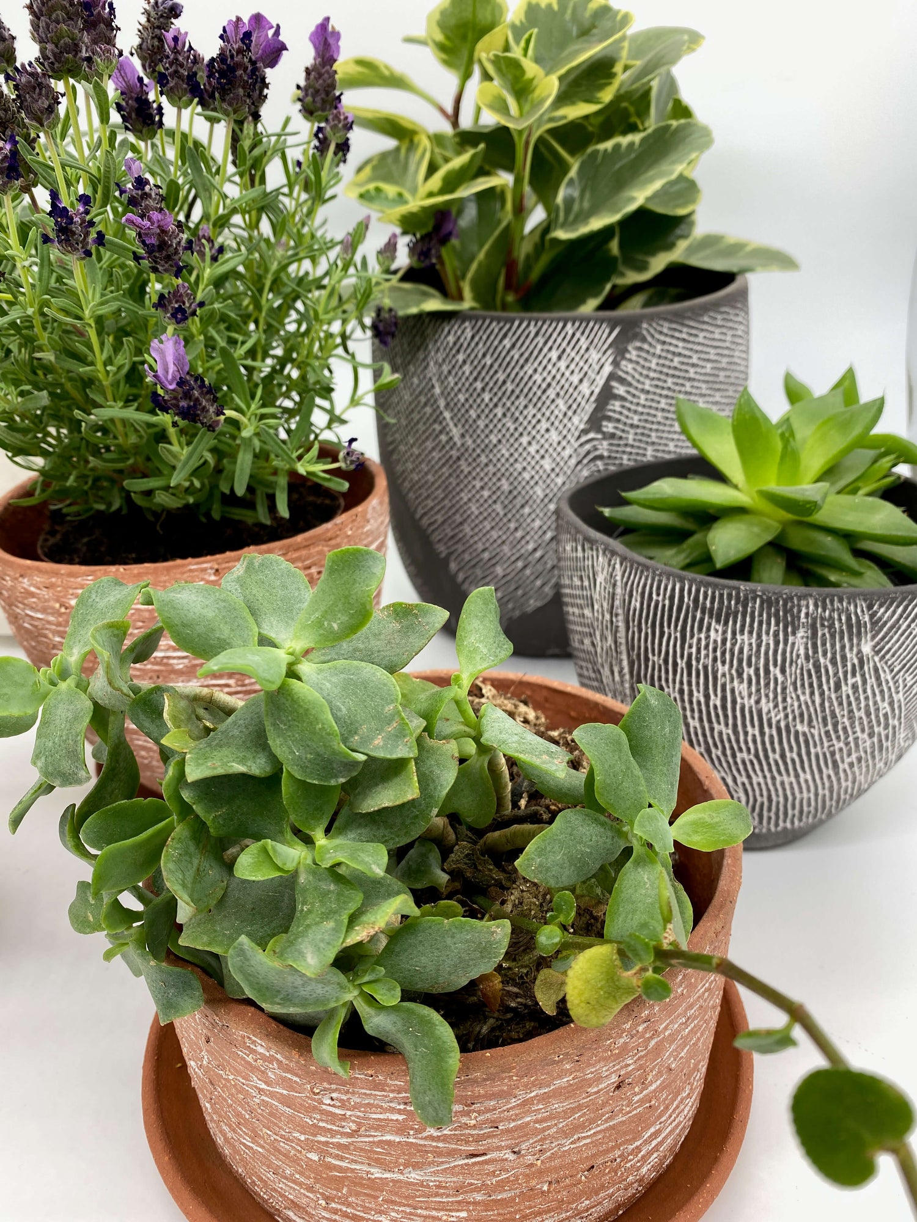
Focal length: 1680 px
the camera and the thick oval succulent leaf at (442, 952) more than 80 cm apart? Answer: No.
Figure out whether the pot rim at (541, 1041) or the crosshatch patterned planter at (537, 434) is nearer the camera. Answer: The pot rim.
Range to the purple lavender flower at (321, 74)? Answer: 57 cm.
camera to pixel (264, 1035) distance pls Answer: 41 cm.
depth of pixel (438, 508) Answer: 72 cm.
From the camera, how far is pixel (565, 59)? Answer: 69 cm.
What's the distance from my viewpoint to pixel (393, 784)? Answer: 40 cm.
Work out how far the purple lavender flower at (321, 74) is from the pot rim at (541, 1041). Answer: 34 cm.
